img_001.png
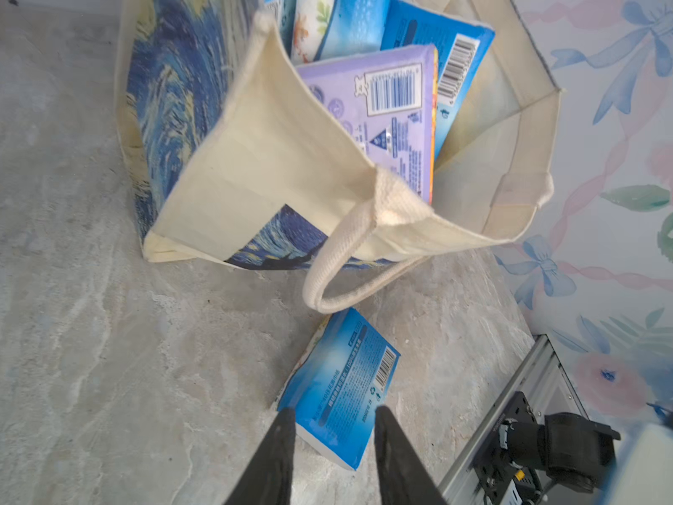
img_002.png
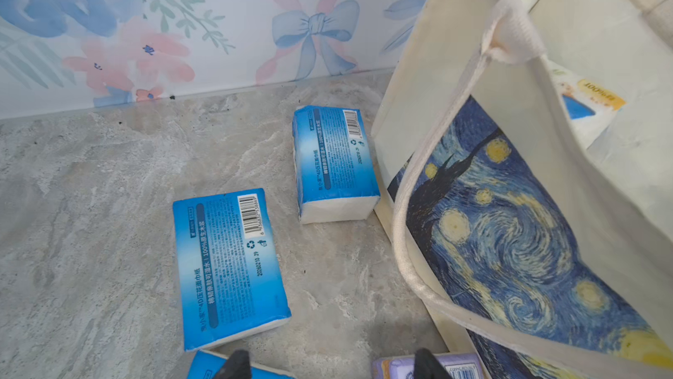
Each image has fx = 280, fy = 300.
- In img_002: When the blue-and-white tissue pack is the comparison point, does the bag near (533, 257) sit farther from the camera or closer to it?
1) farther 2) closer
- 2)
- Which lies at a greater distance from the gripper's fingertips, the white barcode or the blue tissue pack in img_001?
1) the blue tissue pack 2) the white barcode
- 2)
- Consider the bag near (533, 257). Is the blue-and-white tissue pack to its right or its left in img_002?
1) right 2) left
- 2)
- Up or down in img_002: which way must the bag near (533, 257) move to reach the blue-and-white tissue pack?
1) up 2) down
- 1)
